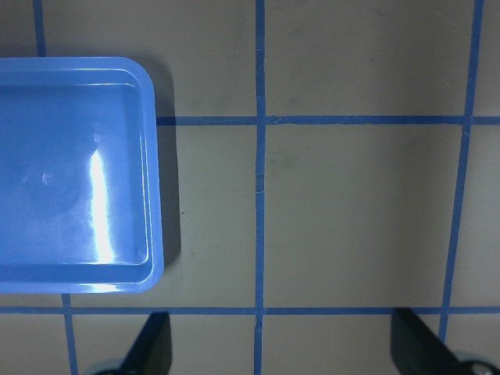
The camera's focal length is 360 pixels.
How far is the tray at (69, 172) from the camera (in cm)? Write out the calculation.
Real size ≈ 26.7 cm
Edge pixels: (82, 57), (82, 293)
Size in pixels = 293 - 57 = 236 px
Depth = focal length * real size / size in pixels = 360 * 26.7 / 236 = 40.7 cm
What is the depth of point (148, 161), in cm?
39.8
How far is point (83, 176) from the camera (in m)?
0.431
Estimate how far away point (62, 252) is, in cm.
45.0
